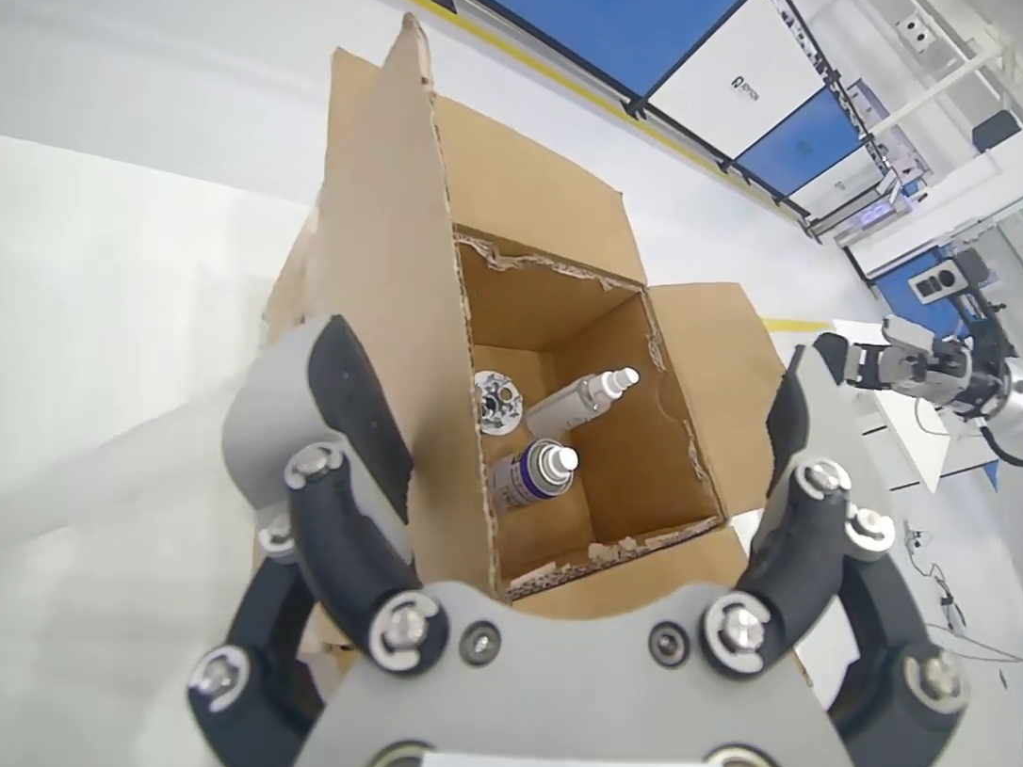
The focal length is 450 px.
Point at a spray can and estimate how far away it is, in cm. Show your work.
Pixel: (538, 473)
Endpoints: (523, 450), (545, 500)
Apparent size = sqrt((545 - 523)^2 + (500 - 450)^2) = 55 px
Actual size ≈ 4.3 cm
Distance from the camera = focal length * actual size / apparent size = 450 * 4.3 / 55 = 35.2 cm
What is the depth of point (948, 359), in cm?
39.5
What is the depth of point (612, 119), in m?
2.730
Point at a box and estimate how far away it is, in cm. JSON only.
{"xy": [475, 266], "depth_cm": 36.7}
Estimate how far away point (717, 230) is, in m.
3.108
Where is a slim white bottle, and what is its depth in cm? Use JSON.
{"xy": [588, 398], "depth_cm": 41.5}
